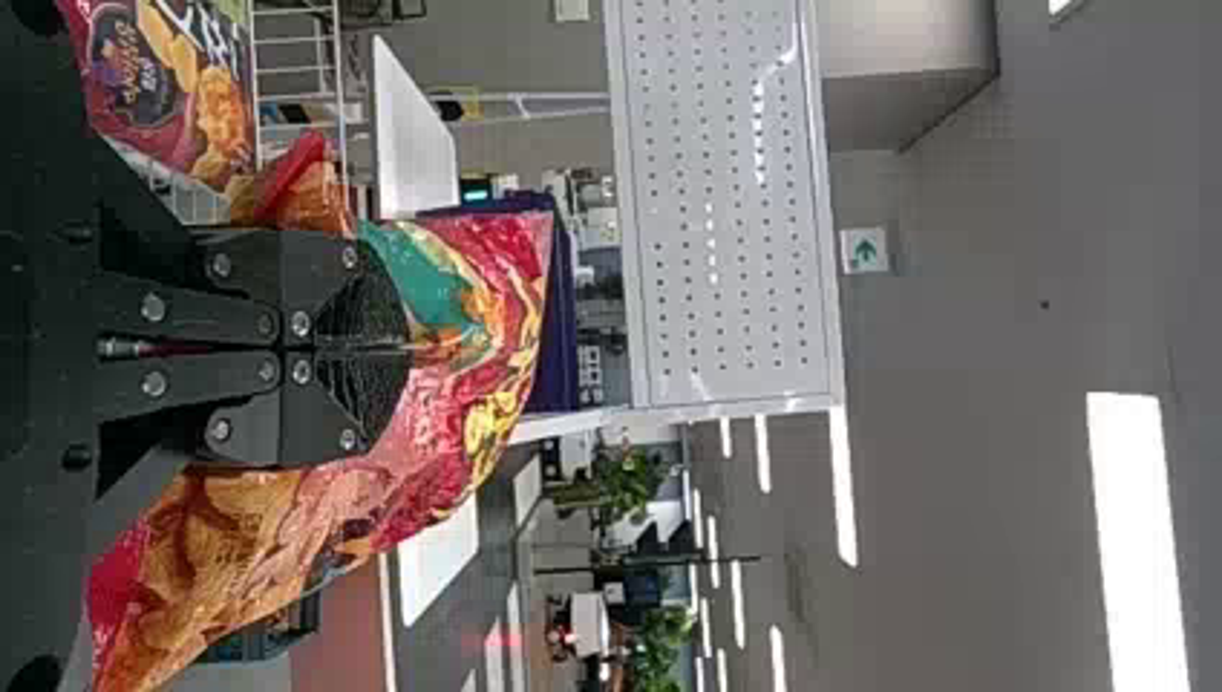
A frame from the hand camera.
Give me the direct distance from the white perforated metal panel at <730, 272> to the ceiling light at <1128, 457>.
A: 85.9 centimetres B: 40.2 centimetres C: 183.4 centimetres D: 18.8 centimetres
C: 183.4 centimetres

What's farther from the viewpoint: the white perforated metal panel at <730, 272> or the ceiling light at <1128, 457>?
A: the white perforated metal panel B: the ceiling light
B: the ceiling light

